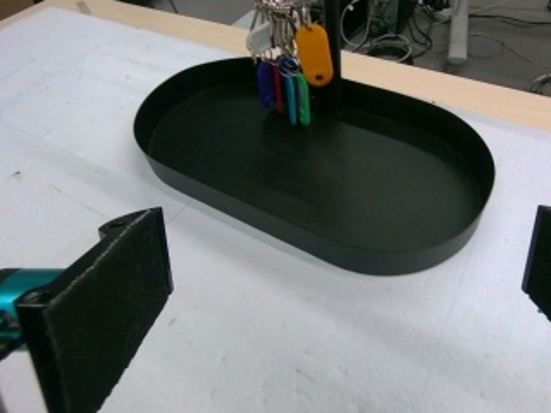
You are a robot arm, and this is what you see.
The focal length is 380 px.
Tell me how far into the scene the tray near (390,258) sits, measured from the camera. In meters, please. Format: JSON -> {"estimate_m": 0.224}
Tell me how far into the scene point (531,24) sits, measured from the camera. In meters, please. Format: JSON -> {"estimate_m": 1.617}
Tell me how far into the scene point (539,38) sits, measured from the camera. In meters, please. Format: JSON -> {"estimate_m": 1.540}
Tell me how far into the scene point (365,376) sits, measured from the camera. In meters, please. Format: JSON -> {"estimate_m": 0.203}
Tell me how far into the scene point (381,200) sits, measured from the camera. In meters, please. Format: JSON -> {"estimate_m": 0.275}
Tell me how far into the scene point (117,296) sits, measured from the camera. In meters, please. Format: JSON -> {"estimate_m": 0.073}
